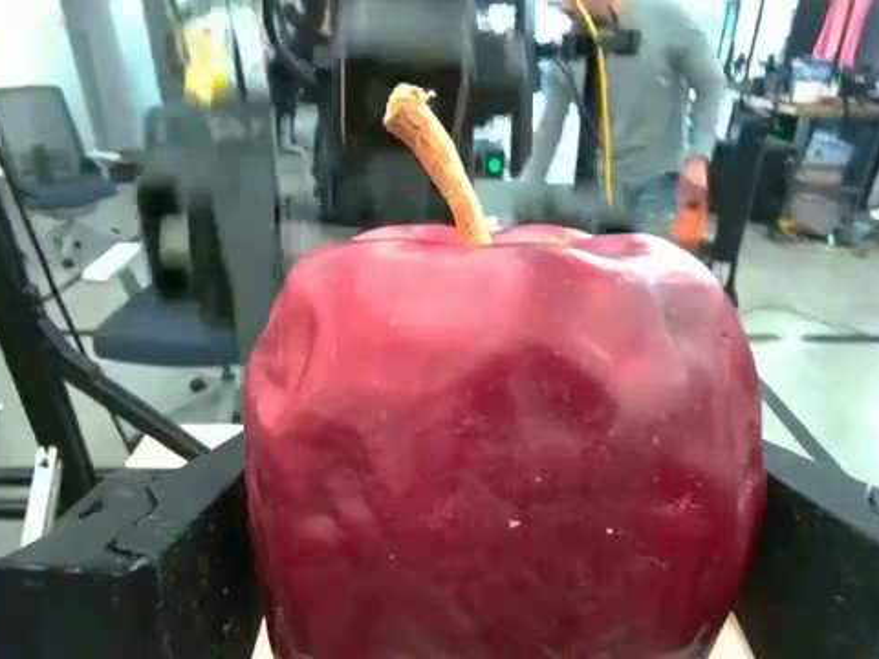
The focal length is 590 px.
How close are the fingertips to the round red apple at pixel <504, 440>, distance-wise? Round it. 4 centimetres
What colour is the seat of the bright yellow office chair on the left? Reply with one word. Blue
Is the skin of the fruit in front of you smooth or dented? Its skin is dented and wrinkled.
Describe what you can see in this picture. A dented red apple with a brown stem is held between black gripper jaws, with a blurry workspace of office chairs, equipment and a person in grey behind it.
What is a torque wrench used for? Tightening bolts to a set torque
